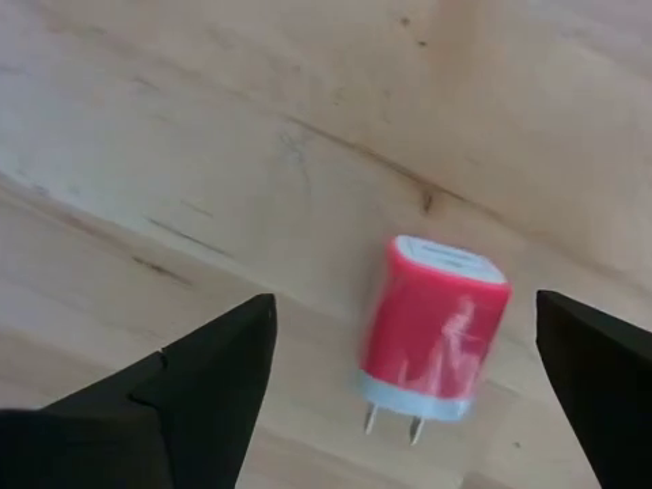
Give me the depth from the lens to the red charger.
About 0.103 meters
